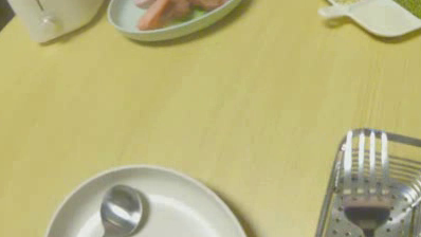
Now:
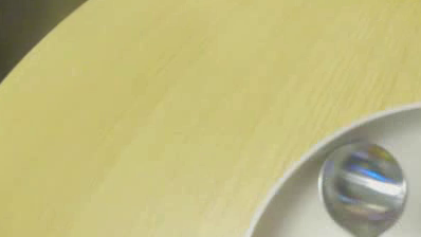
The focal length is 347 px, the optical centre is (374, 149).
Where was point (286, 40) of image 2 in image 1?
[82, 107]
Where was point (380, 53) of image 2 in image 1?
[131, 113]
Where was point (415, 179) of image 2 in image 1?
[126, 213]
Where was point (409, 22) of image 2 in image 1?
[157, 80]
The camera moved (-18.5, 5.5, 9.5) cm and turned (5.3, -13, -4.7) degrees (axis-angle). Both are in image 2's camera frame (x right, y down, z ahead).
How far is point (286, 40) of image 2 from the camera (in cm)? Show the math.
Same point in image 1: (82, 107)
Lens distortion: too large to triangulate
Depth ≈ 27.2 cm
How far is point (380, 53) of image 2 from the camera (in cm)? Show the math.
Same point in image 1: (131, 113)
Lens distortion: too large to triangulate
Depth ≈ 26.1 cm
